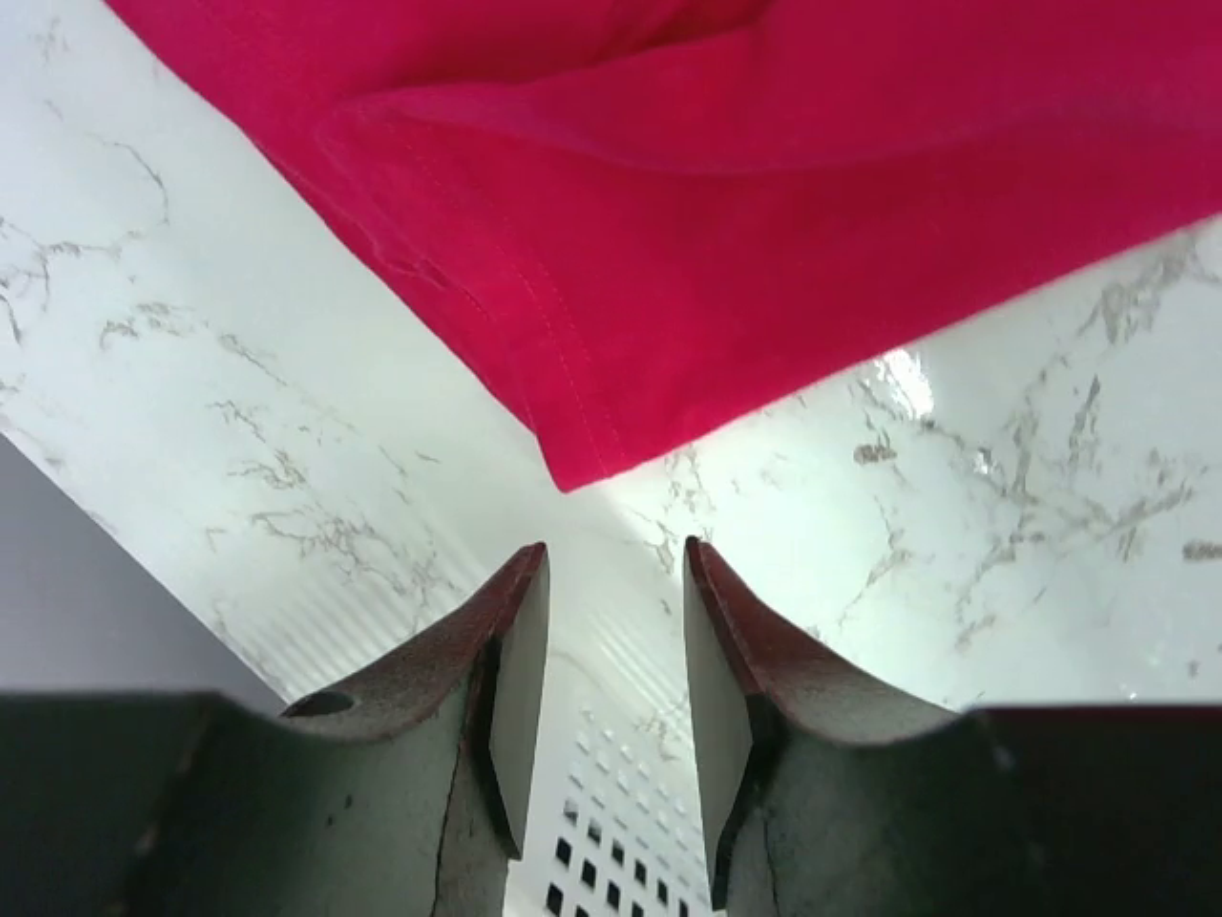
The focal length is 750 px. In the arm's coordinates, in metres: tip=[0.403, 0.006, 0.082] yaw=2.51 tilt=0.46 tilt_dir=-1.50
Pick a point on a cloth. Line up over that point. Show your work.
Cloth: at (659, 211)
Spot straight below the gripper: (692, 407)
Offset right in the image ≈ -0.010 m
Offset up in the image ≈ 0.052 m
Image right, in the arm's axes = (cos(yaw), sin(yaw)) = (cos(2.51), sin(2.51)) = (-0.807, 0.590)
Image up, in the arm's axes = (-sin(yaw), cos(yaw)) = (-0.590, -0.807)
Move = offset right · image right + offset up · image up = -0.010 · (-0.807, 0.590) + 0.052 · (-0.590, -0.807) = (-0.023, -0.048) m
Target = tip + move = (0.403, 0.006) + (-0.023, -0.048) = (0.380, -0.042) m
Length of the move = √((-0.023)² + (-0.048)²) = 0.053 m
Lined up already (within 0.02 m)? 0.053 ≥ 0.02, so no
